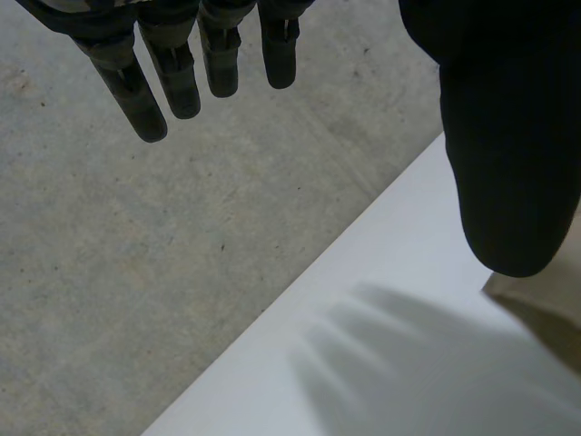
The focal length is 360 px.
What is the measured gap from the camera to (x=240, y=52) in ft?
1.578

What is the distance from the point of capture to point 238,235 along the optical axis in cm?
47.5

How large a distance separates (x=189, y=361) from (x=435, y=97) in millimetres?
520

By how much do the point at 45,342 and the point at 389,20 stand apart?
0.637 metres

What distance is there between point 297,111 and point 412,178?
182mm

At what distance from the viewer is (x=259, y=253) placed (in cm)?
48.1

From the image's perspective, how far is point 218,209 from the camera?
0.470 m

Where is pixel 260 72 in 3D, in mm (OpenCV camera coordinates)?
(-42, -204, 486)

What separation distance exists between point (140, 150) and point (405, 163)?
1.213 ft

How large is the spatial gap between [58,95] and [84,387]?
35.7 cm

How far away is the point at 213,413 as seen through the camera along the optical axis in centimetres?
32.5

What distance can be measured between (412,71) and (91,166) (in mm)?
470

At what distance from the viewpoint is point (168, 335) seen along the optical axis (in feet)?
1.484

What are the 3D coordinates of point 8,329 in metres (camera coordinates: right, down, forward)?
(-0.332, 0.127, 0.415)

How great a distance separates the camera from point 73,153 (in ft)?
1.422

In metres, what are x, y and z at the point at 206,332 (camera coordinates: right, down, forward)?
(-0.110, 0.146, 0.462)

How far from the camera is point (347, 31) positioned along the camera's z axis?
515 millimetres

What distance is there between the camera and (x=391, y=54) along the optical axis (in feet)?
1.739
